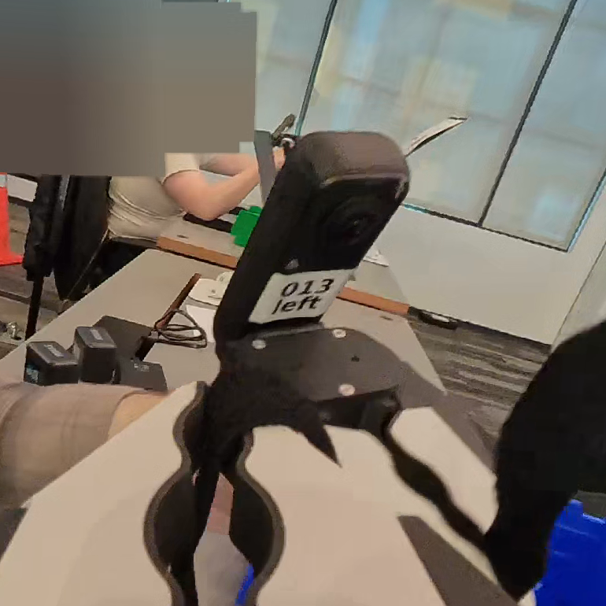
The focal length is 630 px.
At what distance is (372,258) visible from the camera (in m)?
2.485

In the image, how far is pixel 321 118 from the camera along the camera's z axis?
508.5 centimetres

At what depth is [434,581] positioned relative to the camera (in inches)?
3.16

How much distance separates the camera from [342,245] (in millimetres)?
254

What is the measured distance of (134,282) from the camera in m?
1.468

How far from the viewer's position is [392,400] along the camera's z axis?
0.844ft
